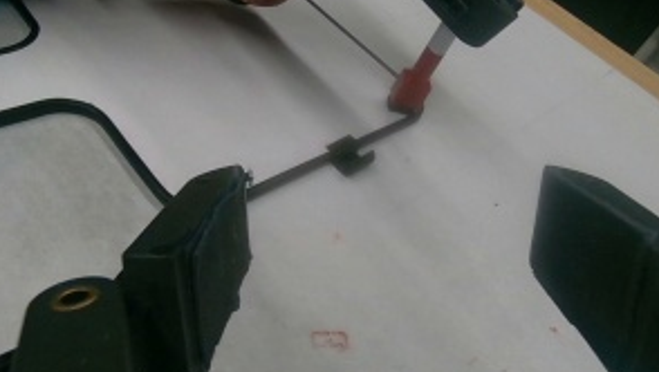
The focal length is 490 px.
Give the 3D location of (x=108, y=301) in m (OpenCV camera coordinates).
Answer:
(-0.029, 0.015, 0.066)

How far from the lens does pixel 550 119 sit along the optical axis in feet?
1.01

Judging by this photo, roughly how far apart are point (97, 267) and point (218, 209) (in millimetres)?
111

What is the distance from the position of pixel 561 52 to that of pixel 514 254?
225 mm

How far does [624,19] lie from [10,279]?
1.80m

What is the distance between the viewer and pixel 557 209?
9.2cm

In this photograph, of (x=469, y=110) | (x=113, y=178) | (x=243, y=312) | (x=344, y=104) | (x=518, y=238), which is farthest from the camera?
(x=469, y=110)

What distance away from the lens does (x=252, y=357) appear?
0.17 meters

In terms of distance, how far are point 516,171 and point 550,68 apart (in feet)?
0.44

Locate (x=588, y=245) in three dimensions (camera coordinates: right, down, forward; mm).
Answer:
(45, 10, 83)

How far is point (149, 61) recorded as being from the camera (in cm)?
24.3

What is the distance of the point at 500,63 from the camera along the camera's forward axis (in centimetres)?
34.0

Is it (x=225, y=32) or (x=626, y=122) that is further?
(x=626, y=122)

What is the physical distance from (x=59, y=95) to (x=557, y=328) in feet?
0.78

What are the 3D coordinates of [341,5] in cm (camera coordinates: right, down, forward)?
(0.9, -12.4, 33.4)

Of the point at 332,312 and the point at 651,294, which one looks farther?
the point at 332,312

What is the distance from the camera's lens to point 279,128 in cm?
23.7

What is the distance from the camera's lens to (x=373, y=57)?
11.69 inches

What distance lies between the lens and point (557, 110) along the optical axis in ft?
1.04

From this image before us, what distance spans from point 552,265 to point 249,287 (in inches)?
4.60

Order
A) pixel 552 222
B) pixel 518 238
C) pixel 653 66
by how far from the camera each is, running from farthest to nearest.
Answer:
pixel 653 66 > pixel 518 238 > pixel 552 222

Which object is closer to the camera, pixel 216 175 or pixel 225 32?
pixel 216 175

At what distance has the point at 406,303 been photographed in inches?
7.65
